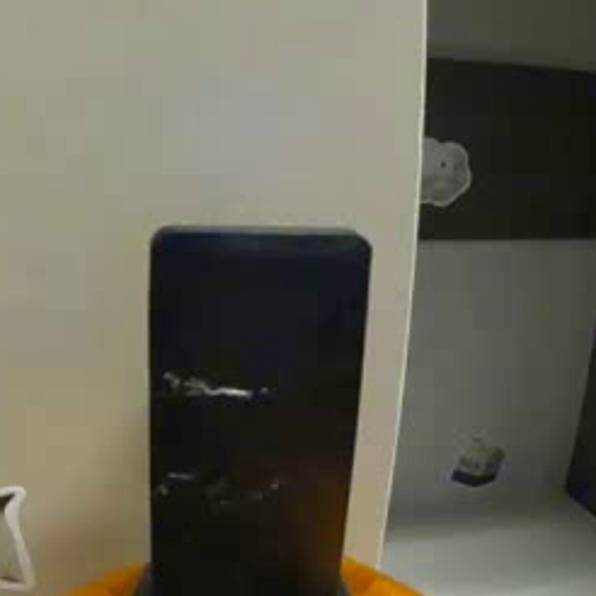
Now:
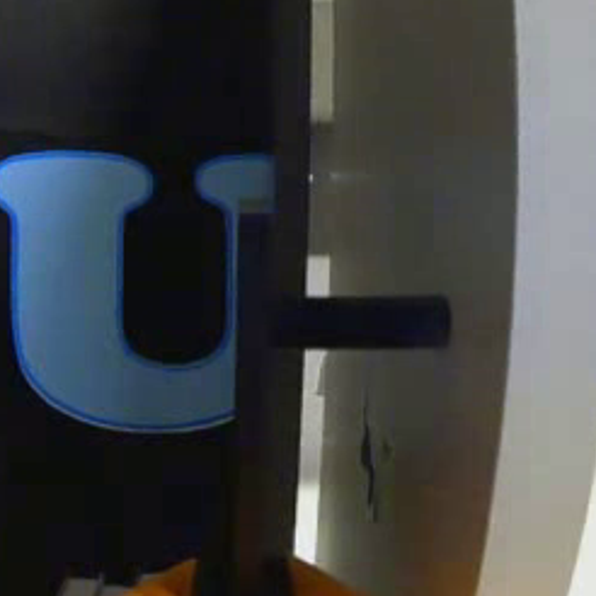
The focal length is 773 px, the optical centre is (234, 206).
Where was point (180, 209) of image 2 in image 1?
out of view
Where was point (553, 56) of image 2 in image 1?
moved
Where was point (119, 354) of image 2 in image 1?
out of view
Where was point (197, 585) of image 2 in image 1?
on the gripper
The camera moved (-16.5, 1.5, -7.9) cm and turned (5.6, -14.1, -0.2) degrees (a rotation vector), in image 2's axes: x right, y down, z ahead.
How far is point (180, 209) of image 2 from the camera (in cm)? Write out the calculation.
Same point in image 1: out of view, so can't triangulate
Estimated depth ≈ 61.4 cm
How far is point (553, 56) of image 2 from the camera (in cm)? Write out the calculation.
Same point in image 1: it moved, so can't triangulate
Estimated depth ≈ 10.3 cm
